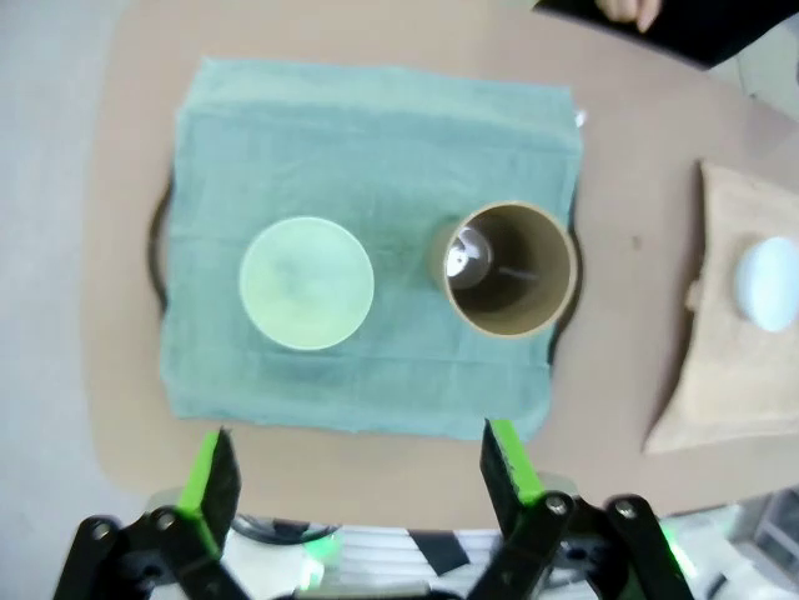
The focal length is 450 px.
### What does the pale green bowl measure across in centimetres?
Roughly 11.7 centimeters

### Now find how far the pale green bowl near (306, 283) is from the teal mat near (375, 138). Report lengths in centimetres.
Roughly 14.8 centimeters

